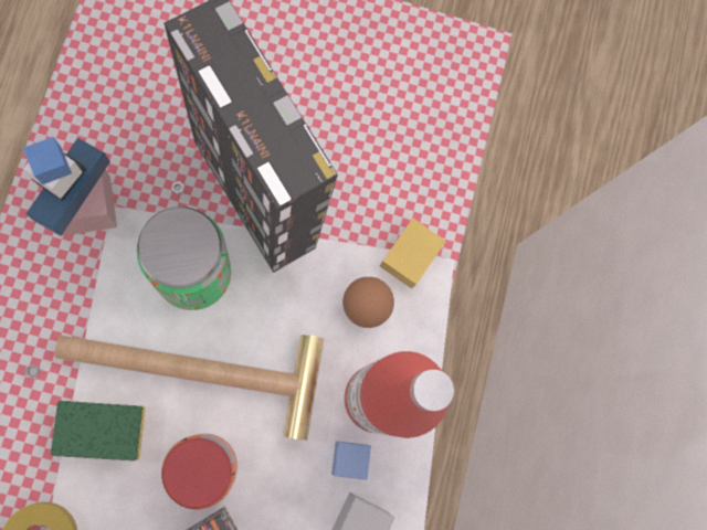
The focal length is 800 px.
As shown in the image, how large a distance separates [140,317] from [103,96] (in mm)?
260

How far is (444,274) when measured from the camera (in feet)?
3.02

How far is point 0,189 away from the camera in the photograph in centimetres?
179.0

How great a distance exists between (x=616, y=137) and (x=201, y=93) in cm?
154.1

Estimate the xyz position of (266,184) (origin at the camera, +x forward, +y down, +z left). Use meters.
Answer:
(0.621, -0.062, 0.067)

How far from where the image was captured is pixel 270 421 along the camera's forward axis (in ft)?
2.85

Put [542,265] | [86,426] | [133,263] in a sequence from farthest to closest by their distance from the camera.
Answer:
[542,265]
[133,263]
[86,426]

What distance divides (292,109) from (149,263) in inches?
8.40

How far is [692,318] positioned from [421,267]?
0.35 metres

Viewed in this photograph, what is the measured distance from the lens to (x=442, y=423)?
1.80 m

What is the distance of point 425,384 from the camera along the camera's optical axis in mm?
592

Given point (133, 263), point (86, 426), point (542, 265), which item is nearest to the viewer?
point (86, 426)

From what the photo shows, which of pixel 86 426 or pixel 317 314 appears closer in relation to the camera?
pixel 86 426

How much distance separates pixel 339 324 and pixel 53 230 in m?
0.32

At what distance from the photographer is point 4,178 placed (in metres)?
1.80

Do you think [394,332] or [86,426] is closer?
[86,426]

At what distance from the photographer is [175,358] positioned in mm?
848

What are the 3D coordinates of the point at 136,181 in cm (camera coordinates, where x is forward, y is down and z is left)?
(90.4, -9.4, 24.5)

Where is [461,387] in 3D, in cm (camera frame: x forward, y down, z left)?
(182.0, 27.7, -24.5)

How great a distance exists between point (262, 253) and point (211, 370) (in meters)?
0.14

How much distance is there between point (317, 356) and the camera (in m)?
0.86

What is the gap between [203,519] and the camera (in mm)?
835

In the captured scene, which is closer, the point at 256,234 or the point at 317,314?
the point at 256,234
